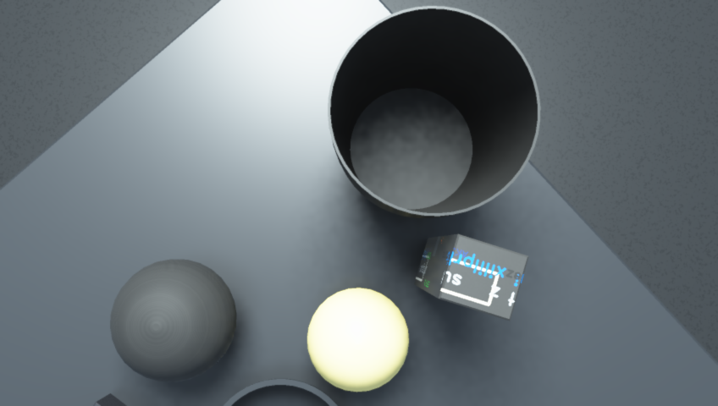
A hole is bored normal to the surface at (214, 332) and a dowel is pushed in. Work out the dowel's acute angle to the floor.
~37 degrees
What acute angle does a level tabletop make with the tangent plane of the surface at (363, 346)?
~7 degrees
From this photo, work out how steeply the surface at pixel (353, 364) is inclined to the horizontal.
~21 degrees
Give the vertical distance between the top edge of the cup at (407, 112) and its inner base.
~10.6 cm
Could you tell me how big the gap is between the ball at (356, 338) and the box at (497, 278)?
~1.7 cm
